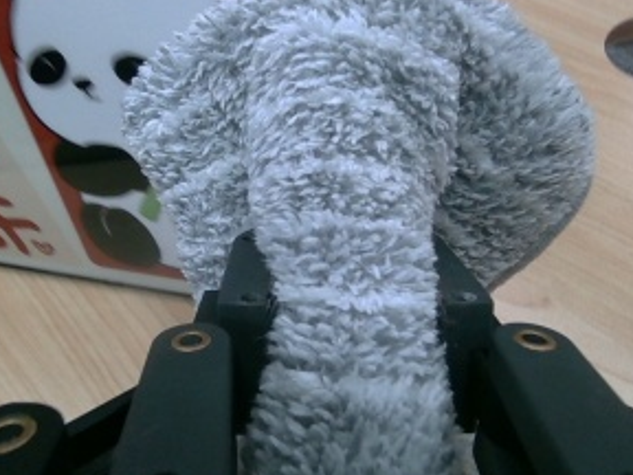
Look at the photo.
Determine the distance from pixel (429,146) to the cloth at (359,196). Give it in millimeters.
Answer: 17 millimetres
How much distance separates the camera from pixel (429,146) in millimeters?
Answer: 86 millimetres
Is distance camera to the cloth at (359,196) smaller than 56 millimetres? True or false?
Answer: false
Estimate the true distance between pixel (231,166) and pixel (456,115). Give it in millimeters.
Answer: 44 millimetres
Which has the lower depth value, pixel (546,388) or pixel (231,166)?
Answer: pixel (546,388)
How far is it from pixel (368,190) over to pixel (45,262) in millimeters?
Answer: 233 millimetres
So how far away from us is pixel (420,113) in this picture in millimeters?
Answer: 84 millimetres
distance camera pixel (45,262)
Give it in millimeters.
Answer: 253 millimetres
